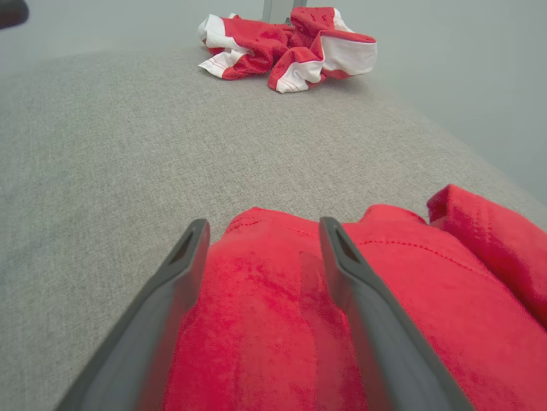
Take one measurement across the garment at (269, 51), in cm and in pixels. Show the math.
Actual size ≈ 17.4 cm
Endpoints: (211, 57), (375, 42)
Size in the image = √((375 - 211)² + (57 - 42)²) = 165 px
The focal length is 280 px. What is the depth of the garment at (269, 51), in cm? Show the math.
Distance from the camera = focal length × actual size / size in the image = 280 × 17.4 / 165 = 29.5 cm
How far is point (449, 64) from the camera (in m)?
0.524
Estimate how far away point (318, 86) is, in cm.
32.1
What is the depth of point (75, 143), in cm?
22.6
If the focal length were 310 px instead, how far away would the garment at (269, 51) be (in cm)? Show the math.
Distance from the camera = focal length × actual size / size in the image = 310 × 17.4 / 165 = 32.7 cm
